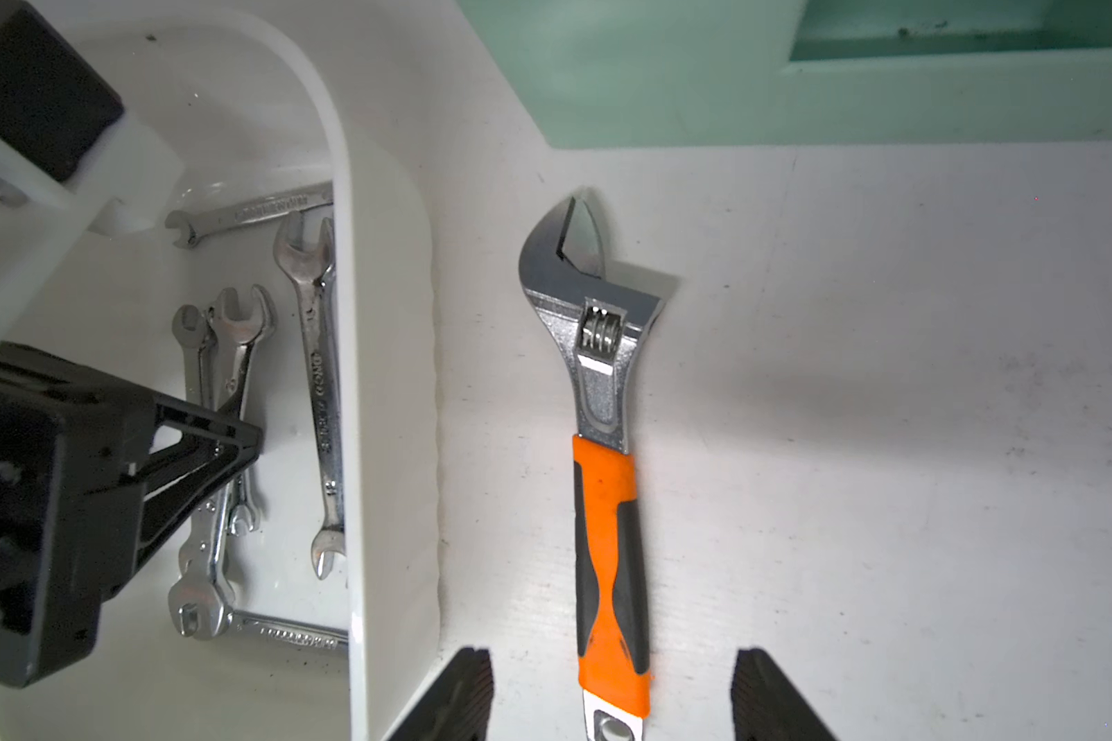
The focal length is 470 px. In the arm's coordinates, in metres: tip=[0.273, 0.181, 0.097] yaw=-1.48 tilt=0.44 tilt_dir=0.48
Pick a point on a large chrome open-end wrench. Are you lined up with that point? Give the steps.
Large chrome open-end wrench: pixel (203, 591)
Going straight down, the gripper lands at: (639, 541)
Offset right in the picture ≈ -0.206 m
Offset up in the picture ≈ -0.036 m
Picture right, in the arm's axes = (cos(yaw), sin(yaw)) = (cos(-1.48), sin(-1.48)) = (0.091, -0.996)
Picture up, in the arm's axes = (-sin(yaw), cos(yaw)) = (0.996, 0.091)
Move = offset right · picture right + offset up · picture up = -0.206 · (0.091, -0.996) + (-0.036) · (0.996, 0.091) = (-0.055, 0.202) m
Goal = tip + move = (0.273, 0.181) + (-0.055, 0.202) = (0.218, 0.383) m
Distance to move = √((-0.055)² + 0.202²) = 0.209 m
Lined up (within 0.02 m)? 0.209 ≥ 0.02, so no
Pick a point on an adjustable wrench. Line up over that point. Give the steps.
Adjustable wrench: pixel (595, 317)
Going straight down, the gripper lands at: (639, 541)
Offset right in the picture ≈ -0.016 m
Offset up in the picture ≈ 0.078 m
Picture right, in the arm's axes = (cos(yaw), sin(yaw)) = (cos(-1.48), sin(-1.48)) = (0.091, -0.996)
Picture up, in the arm's axes = (-sin(yaw), cos(yaw)) = (0.996, 0.091)
Move = offset right · picture right + offset up · picture up = -0.016 · (0.091, -0.996) + 0.078 · (0.996, 0.091) = (0.076, 0.023) m
Goal = tip + move = (0.273, 0.181) + (0.076, 0.023) = (0.349, 0.204) m
Distance to move = √(0.076² + 0.023²) = 0.079 m
Lined up before the move (within 0.02 m)? 0.079 ≥ 0.02, so no
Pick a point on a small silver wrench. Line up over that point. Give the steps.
Small silver wrench: pixel (309, 265)
Going straight down, the gripper lands at: (639, 541)
Offset right in the picture ≈ -0.142 m
Offset up in the picture ≈ 0.102 m
Picture right, in the arm's axes = (cos(yaw), sin(yaw)) = (cos(-1.48), sin(-1.48)) = (0.091, -0.996)
Picture up, in the arm's axes = (-sin(yaw), cos(yaw)) = (0.996, 0.091)
Move = offset right · picture right + offset up · picture up = -0.142 · (0.091, -0.996) + 0.102 · (0.996, 0.091) = (0.089, 0.151) m
Goal = tip + move = (0.273, 0.181) + (0.089, 0.151) = (0.362, 0.332) m
Distance to move = √(0.089² + 0.151²) = 0.175 m
Lined up before the move (within 0.02 m)? 0.175 ≥ 0.02, so no
